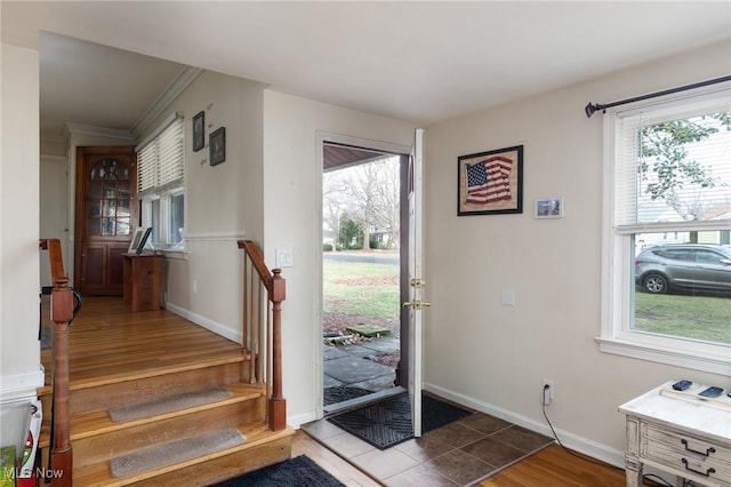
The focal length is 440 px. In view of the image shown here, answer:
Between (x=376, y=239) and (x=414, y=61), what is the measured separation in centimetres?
604

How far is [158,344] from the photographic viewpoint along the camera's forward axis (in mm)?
3307

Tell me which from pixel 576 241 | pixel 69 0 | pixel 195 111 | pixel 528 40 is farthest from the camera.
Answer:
pixel 195 111

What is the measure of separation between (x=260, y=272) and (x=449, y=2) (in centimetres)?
184

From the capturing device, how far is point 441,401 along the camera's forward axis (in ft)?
11.8

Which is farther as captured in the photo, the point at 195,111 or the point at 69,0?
the point at 195,111

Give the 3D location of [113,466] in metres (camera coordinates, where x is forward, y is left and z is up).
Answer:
(2.21, 1.28, -1.13)

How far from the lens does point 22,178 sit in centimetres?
221

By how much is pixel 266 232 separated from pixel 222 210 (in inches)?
34.0

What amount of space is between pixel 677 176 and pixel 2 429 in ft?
12.4

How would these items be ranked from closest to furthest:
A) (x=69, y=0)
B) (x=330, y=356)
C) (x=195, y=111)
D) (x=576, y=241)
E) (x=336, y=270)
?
(x=69, y=0), (x=576, y=241), (x=195, y=111), (x=330, y=356), (x=336, y=270)

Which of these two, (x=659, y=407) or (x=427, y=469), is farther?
(x=427, y=469)

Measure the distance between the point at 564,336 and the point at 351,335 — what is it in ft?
11.5

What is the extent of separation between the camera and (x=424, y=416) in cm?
331

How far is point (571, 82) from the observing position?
2.79 m

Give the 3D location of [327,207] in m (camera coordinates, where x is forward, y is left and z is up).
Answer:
(8.03, 0.70, 0.66)

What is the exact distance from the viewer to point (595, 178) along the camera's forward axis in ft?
8.93

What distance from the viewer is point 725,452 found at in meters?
1.74

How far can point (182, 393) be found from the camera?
276 centimetres

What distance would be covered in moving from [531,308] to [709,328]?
1.01 meters

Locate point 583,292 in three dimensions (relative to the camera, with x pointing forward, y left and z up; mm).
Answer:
(2799, -1394, -311)

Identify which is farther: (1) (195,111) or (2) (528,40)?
(1) (195,111)

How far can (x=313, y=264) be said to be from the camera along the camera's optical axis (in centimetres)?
322
